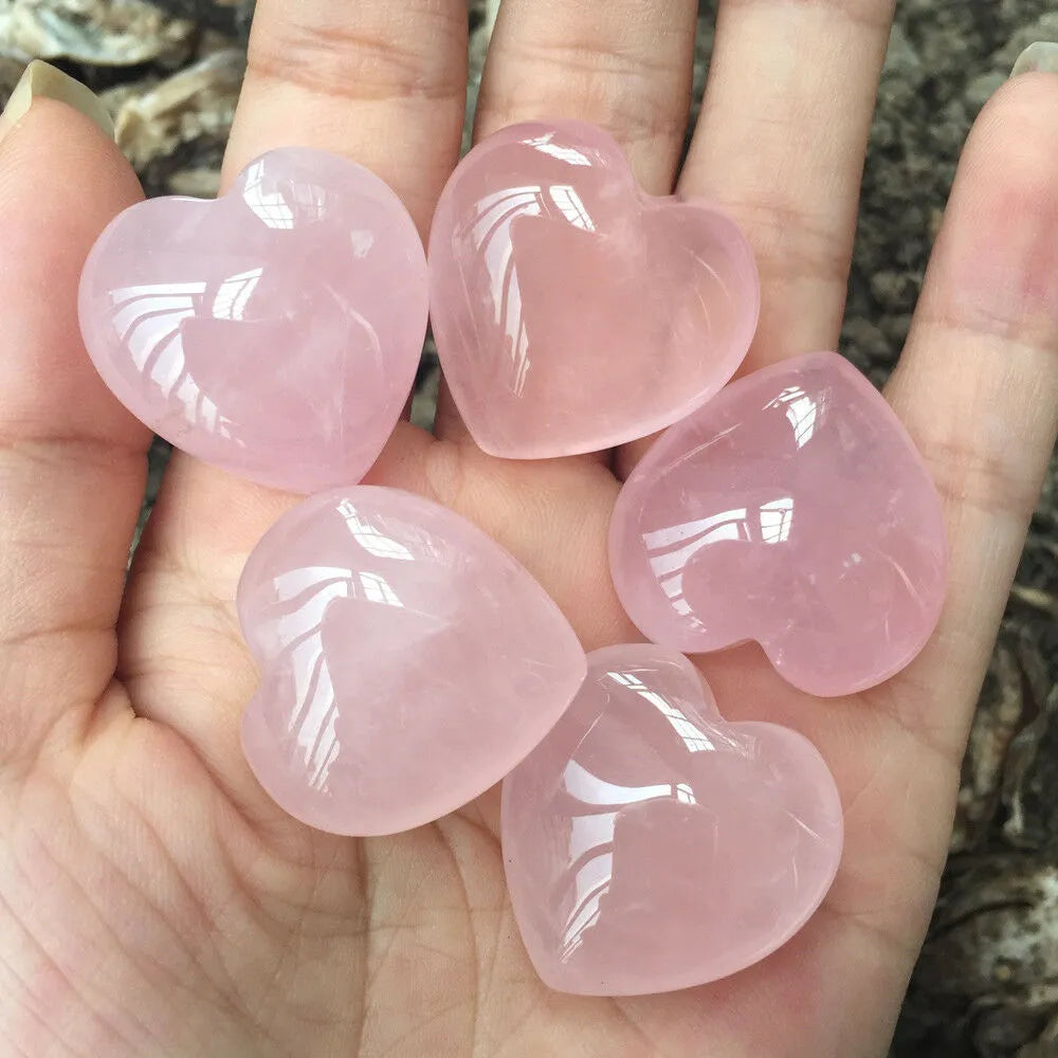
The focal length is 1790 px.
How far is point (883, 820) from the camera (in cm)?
16.6
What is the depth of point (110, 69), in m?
0.198
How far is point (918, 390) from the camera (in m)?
0.175
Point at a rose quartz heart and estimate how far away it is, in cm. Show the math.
Pixel: (661, 833)
Opposite edges: (531, 956), (785, 728)
Apparent span = √((785 − 531)² + (956 − 728)²) = 341 px
True span ≈ 3.0 cm
Depth = focal length × true span / apparent span = 1790 × 3.0 / 341 = 15.7 cm
